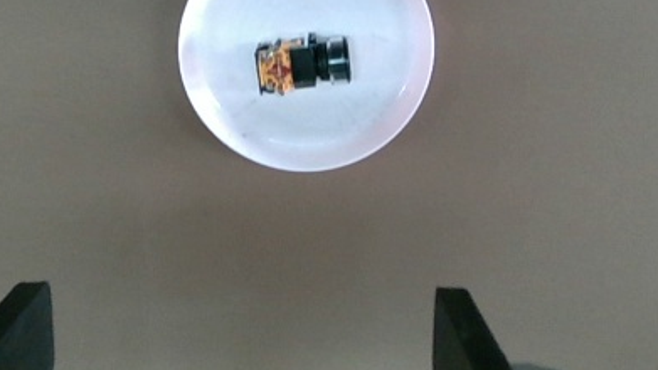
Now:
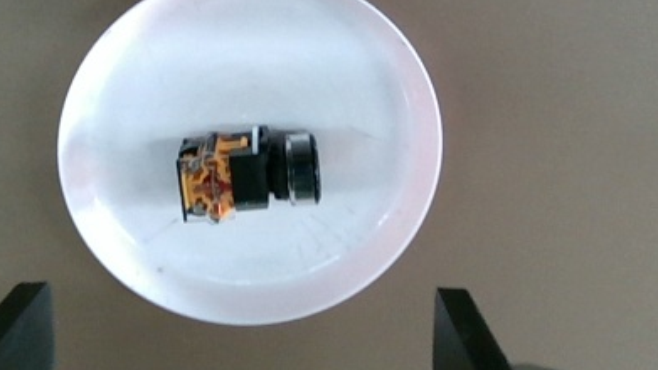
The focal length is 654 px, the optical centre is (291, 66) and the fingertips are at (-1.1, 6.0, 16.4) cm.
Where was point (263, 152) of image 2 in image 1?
[311, 47]
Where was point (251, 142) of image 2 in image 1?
[303, 41]
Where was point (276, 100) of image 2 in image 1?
[321, 16]
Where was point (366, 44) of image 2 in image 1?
out of view
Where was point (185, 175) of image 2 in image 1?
[261, 63]
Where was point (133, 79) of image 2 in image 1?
[225, 3]
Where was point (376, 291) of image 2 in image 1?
[394, 153]
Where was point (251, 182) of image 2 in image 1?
[304, 67]
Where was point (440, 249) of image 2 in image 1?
[438, 123]
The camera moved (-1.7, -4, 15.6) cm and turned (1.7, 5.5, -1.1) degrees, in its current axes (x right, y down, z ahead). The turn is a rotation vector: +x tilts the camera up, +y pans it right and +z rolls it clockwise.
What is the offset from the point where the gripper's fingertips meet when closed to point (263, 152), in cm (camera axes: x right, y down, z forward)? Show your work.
In image 1: (311, 47)
Lens distortion: small
Without the rotation = (311, 47) rotated by (-1.7, -5.5, 1.1) degrees = (248, 66)
Shift in y = 66 - 152 = -86 px
Pixels from centre = 66 - 66 = 0 px
Depth = (focal length × move down - pixels from centre × move ahead) / shift = (654 × (-4) - 0 × 15.6) / (-86) = (-2616 - 0) / (-86) = -2616 / (-86) = 30.4 cm
Right of the camera = (x - centre x) × depth / focal length = (263 - 291) × 30.4 / 654 = -1.3 cm
Down from the camera = (y - centre y) × depth / focal length = (152 - 66) × 30.4 / 654 = 4.0 cm
Offset = (right, down, depth) - fingertips = (-1.3, 4.0, 30.4) - (-1.1, 6.0, 16.4) = (-0.2, -2.0, 14.0) cm
Would the fingertips close on that exact spot? no
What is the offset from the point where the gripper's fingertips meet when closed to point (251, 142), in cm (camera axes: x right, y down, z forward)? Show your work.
In image 1: (303, 41)
Lens distortion: small
Without the rotation = (303, 41) rotated by (-1.7, -5.5, 1.1) degrees = (240, 60)
Shift in y = 60 - 142 = -82 px
Pixels from centre = 60 - 66 = -6 px
Depth = (focal length × move down - pixels from centre × move ahead) / shift = (654 × (-4) - (-6) × 15.6) / (-82) = (-2616 - (-93.6)) / (-82) = -2522.4 / (-82) = 30.8 cm
Right of the camera = (x - centre x) × depth / focal length = (251 - 291) × 30.8 / 654 = -1.9 cm
Down from the camera = (y - centre y) × depth / focal length = (142 - 66) × 30.8 / 654 = 3.6 cm
Offset = (right, down, depth) - fingertips = (-1.9, 3.6, 30.8) - (-1.1, 6.0, 16.4) = (-0.8, -2.4, 14.4) cm
Would the fingertips close on that exact spot? no
